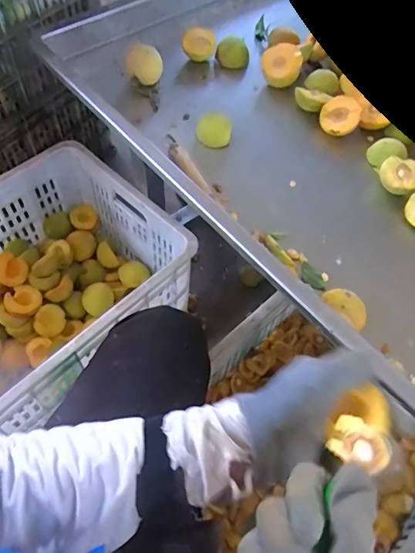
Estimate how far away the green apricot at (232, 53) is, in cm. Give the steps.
Edge pixels: (232, 36), (232, 70)
Actual span ≈ 6.0 cm
Apparent span = 70 - 36 = 34 px
Focal length ≈ 450 px
Distance = focal length * actual span / apparent span = 450 * 6.0 / 34 = 79.4 cm
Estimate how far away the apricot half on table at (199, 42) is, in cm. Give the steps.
Edge pixels: (199, 26), (199, 62)
Actual span ≈ 6.3 cm
Apparent span = 62 - 26 = 36 px
Distance = focal length * actual span / apparent span = 450 * 6.3 / 36 = 78.8 cm
